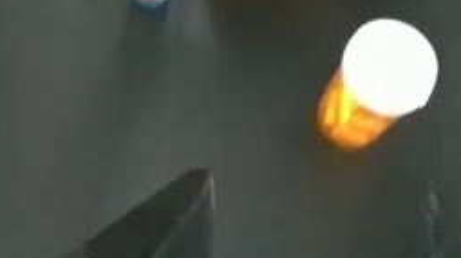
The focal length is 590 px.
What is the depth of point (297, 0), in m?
0.359
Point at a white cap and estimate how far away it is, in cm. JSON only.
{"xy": [391, 56], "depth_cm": 27.5}
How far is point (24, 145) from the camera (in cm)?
28.8
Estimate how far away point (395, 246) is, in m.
0.307
